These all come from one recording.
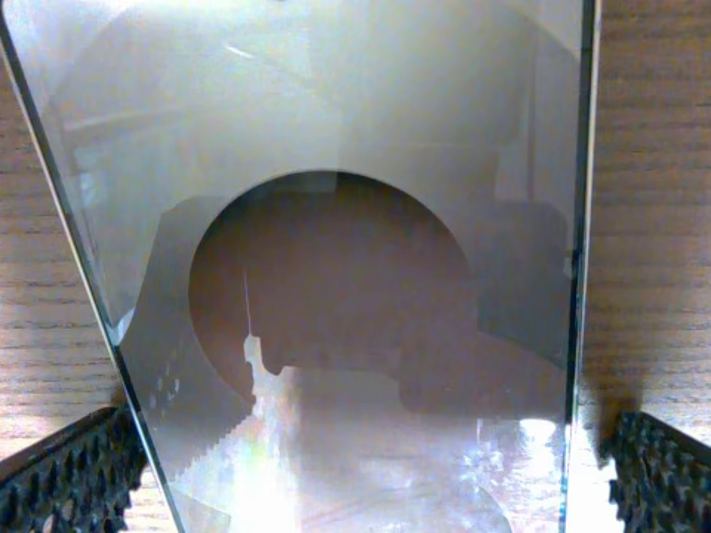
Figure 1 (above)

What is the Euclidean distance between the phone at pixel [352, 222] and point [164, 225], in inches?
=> 1.1
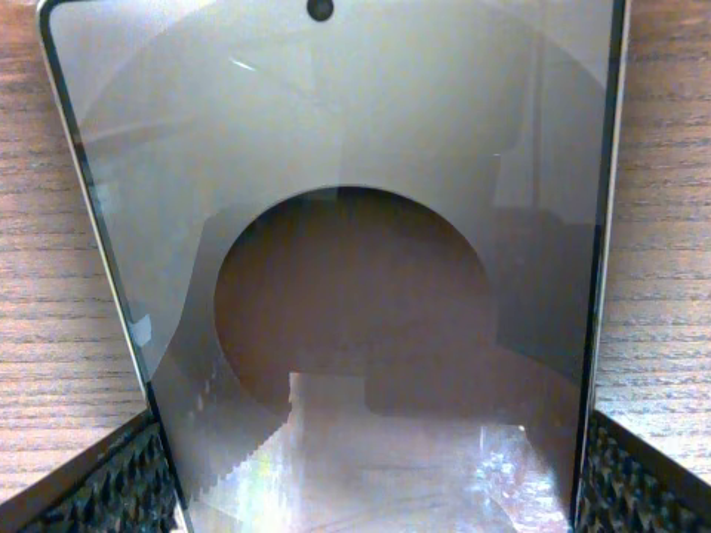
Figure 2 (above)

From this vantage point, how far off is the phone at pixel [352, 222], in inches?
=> 3.0
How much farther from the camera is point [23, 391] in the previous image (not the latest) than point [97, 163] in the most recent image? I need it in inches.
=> 0.9
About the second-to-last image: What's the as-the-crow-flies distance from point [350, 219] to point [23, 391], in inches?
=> 3.0
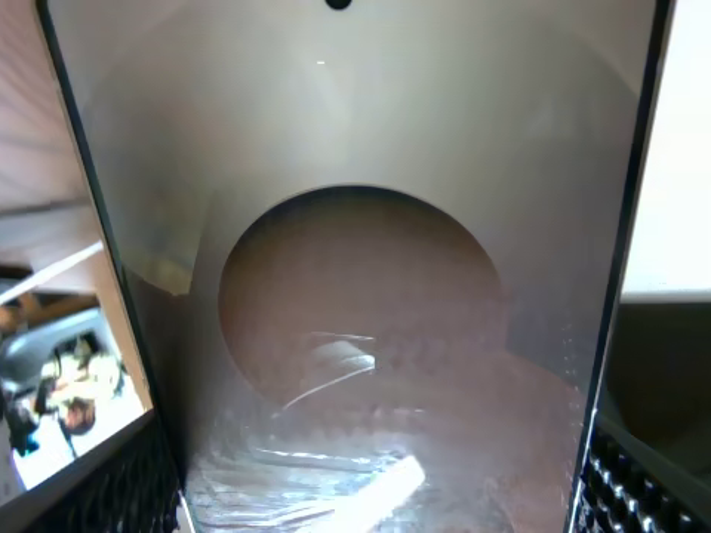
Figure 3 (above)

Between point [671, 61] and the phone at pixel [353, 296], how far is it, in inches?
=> 20.9
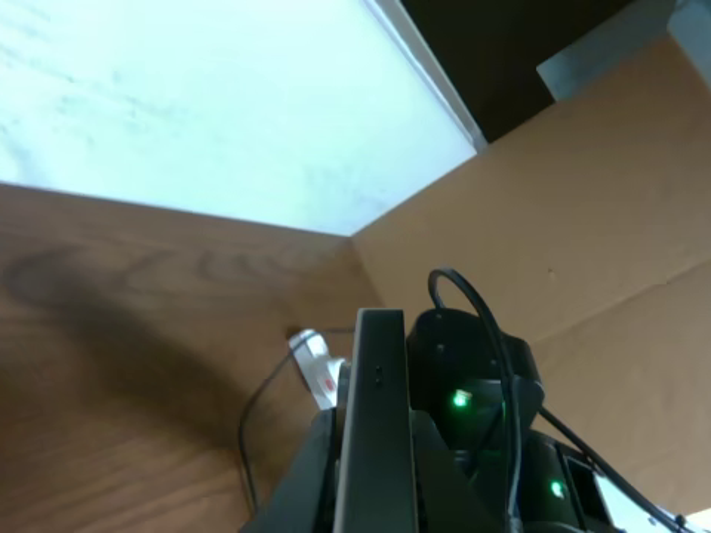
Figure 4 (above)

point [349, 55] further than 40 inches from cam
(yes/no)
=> No
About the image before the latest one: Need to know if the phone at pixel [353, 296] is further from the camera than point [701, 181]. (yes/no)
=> No
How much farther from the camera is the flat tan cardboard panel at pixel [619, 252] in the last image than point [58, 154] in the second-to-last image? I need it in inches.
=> 19.0
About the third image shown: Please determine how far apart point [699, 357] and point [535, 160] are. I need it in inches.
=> 34.4
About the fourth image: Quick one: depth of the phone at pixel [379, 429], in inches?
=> 3.1
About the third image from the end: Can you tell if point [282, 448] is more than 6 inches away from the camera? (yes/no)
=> No
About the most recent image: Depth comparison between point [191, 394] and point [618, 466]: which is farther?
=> point [618, 466]
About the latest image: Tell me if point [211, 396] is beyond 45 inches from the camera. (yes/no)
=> No
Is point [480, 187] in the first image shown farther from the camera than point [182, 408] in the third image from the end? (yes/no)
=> No
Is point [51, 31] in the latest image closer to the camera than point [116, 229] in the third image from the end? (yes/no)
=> No
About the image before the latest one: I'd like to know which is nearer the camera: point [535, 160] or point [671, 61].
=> point [535, 160]
